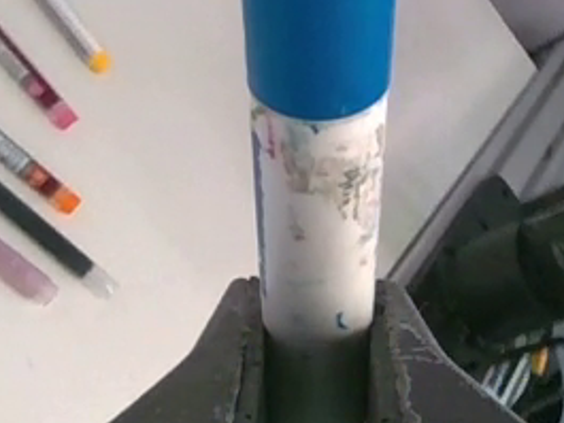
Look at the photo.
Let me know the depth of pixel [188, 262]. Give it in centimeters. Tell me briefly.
From the lens, pixel [188, 262] is about 44.2 cm away.

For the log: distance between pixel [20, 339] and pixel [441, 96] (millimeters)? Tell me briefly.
The 3D distance between pixel [20, 339] and pixel [441, 96] comes to 357 mm.

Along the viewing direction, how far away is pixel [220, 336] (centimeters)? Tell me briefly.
The distance from the camera to pixel [220, 336] is 11.7 cm.

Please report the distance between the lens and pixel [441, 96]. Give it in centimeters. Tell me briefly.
Pixel [441, 96] appears at a camera distance of 62.7 cm.

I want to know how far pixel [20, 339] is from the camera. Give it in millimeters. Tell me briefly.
In this image, the depth of pixel [20, 339] is roughly 376 mm.

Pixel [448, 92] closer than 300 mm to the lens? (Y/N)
N

